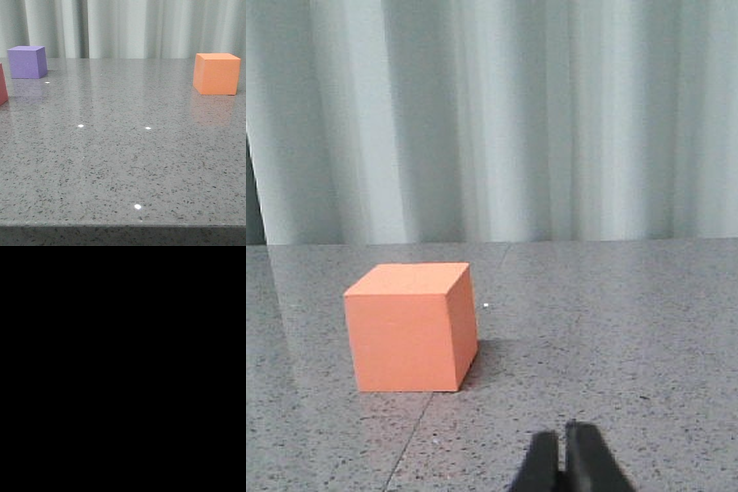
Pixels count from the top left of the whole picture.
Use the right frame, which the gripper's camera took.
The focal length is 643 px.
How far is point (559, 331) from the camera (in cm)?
46.3
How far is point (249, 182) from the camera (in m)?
0.740
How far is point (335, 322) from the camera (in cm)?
49.6
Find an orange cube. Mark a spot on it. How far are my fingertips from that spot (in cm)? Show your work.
Where the fingertips would meet: at (571, 475), depth ≈ 11.7 cm
Orange cube: at (408, 326), depth ≈ 37.0 cm
Forward = object depth − fingertip depth = 37.0 − 11.7 = 25.3 cm
Right of the fingertips ≈ -8.7 cm
Down from the fingertips ≈ -1.6 cm
Total distance = √(forward² + right² + down²) = √(25.3² + (-8.7)² + (-1.6)²) = 26.8 cm
